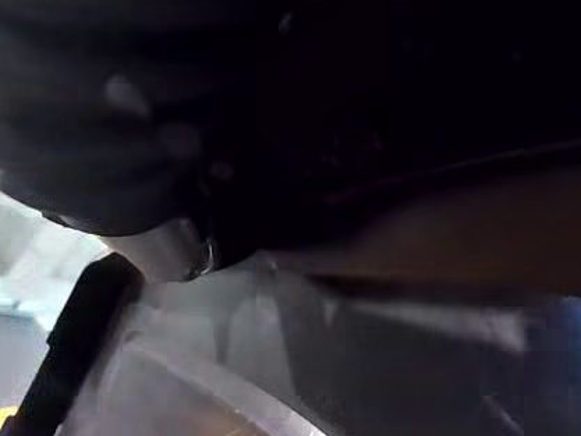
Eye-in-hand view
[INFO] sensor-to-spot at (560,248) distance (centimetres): 6.6
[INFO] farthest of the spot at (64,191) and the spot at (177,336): spot at (177,336)
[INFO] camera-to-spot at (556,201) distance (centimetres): 6.8
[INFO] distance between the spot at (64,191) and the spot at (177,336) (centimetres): 5.4
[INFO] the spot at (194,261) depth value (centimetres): 10.4
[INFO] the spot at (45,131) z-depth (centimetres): 6.8
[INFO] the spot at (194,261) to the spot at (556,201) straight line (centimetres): 7.7
